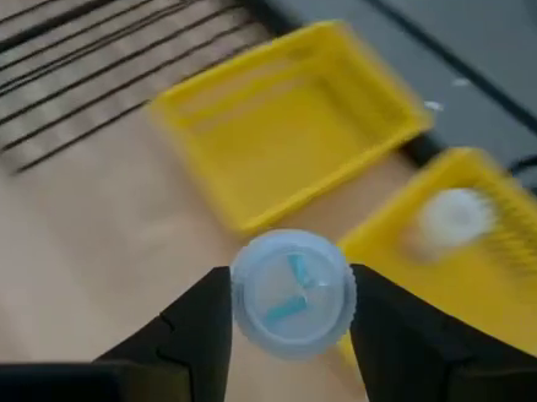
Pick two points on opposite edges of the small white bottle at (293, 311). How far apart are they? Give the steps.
Actual size ≈ 2.9 cm
Endpoints: (290, 229), (296, 359)
Size in pixels = √((296 − 290)² + (359 − 229)²) = 130 px
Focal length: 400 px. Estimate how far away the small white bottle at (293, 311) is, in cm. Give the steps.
Depth = focal length × actual size / size in pixels = 400 × 2.9 / 130 = 8.9 cm
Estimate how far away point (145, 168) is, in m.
0.30
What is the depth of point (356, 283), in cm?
9.5
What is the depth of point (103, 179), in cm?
29.2
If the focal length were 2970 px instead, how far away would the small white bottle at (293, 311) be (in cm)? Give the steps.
Depth = focal length × actual size / size in pixels = 2970 × 2.9 / 130 = 66.3 cm
